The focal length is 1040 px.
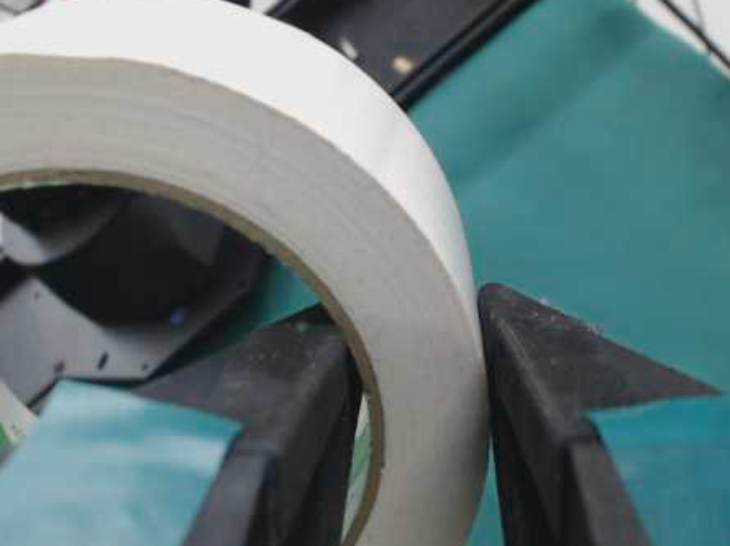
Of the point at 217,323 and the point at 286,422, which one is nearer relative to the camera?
the point at 286,422

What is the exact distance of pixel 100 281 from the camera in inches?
25.00

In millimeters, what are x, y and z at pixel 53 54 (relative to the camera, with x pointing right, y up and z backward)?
(-33, 23, -112)

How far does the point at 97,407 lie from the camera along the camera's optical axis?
8.6 centimetres

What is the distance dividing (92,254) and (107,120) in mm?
520

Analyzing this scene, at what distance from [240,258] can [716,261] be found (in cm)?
28.8

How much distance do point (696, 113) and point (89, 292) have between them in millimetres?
373

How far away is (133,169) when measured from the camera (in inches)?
4.64

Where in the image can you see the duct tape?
(176, 212)

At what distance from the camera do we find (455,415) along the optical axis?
0.132 metres

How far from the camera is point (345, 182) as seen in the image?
117 mm

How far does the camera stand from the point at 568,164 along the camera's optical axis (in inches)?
23.58

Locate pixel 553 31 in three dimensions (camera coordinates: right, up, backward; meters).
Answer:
(0.117, 0.150, -0.646)

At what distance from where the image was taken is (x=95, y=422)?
0.084 meters

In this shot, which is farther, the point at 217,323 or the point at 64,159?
the point at 217,323

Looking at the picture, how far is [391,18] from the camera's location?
747 mm

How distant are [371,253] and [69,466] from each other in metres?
0.052

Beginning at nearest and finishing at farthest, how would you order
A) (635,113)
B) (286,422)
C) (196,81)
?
(286,422) < (196,81) < (635,113)
